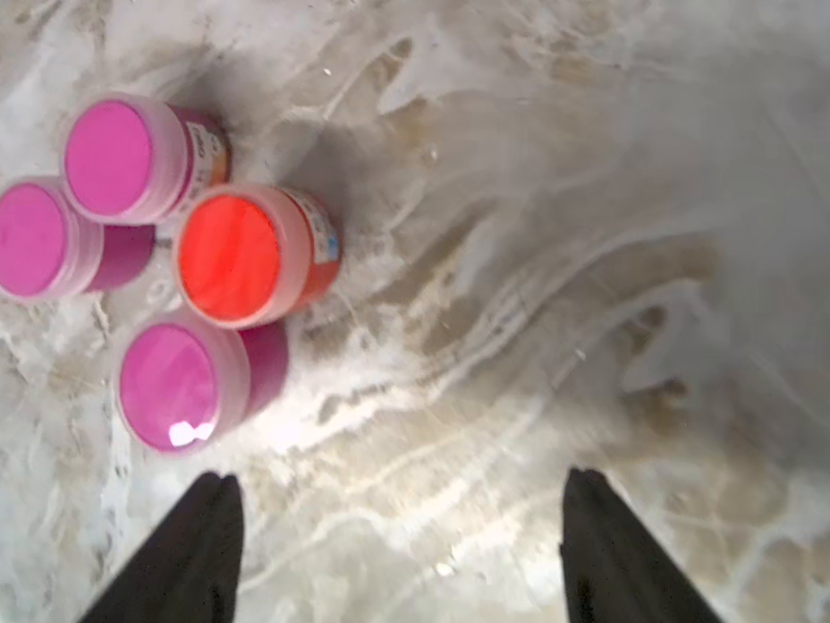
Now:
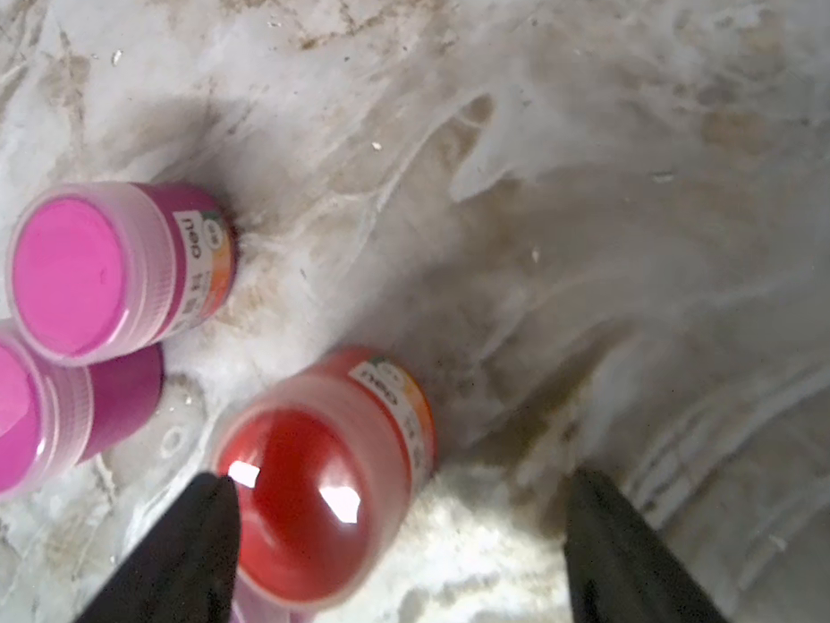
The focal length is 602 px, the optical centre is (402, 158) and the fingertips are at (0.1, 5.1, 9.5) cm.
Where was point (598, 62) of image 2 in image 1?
[486, 18]
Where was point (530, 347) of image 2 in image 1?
[425, 220]
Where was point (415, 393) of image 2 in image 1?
[343, 253]
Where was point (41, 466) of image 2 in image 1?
[60, 285]
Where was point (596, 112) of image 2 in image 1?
[482, 53]
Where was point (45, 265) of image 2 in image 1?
[90, 146]
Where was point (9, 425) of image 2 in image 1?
[46, 245]
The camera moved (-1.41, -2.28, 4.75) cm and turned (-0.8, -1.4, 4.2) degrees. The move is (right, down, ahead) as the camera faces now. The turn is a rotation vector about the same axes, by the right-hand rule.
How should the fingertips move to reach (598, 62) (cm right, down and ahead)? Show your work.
Same point in image 1: (486, 18)
Lens distortion: small
Corrected for the turn = (486, 18) rotated by (0.8, 1.4, -4.2) degrees = (490, 2)
Shift in x = 490 - 598 = -108 px
Pixels from centre = 490 - 402 = 88 px
Depth = (focal length * move right - pixels from centre * move ahead) / shift = (602 * (-1.41) - 88 * 4.75) / (-108) = (-848.82 - 418) / (-108) = -1266.82 / (-108) = 11.7 cm
Right of the camera = (x - centre x) * depth / focal length = (598 - 402) * 11.7 / 602 = 3.8 cm
Down from the camera = (y - centre y) * depth / focal length = (62 - 158) * 11.7 / 602 = -1.9 cm
From the fingertips = (right, down, depth) - fingertips = (3.8, -1.9, 11.7) - (0.1, 5.1, 9.5) = (3.7, -7.0, 2.2) cm
Between the fingers? no
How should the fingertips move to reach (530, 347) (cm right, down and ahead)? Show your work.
Same point in image 1: (425, 220)
Lens distortion: small
Corrected for the turn = (425, 220) rotated by (0.8, 1.4, -4.2) degrees = (444, 209)
Shift in y = 209 - 347 = -138 px
Pixels from centre = 209 - 158 = 51 px
Depth = (focal length * move down - pixels from centre * move ahead) / shift = (602 * (-2.28) - 51 * 4.75) / (-138) = (-1372.56 - 242.25) / (-138) = -1614.81 / (-138) = 11.7 cm
Right of the camera ≈ 2.5 cm
Down from the camera ≈ 3.4 cm
From the fingertips = (right, down, depth) - fingertips = (2.5, 3.4, 11.7) - (0.1, 5.1, 9.5) = (2.4, -1.7, 2.2) cm
Between the fingers? no
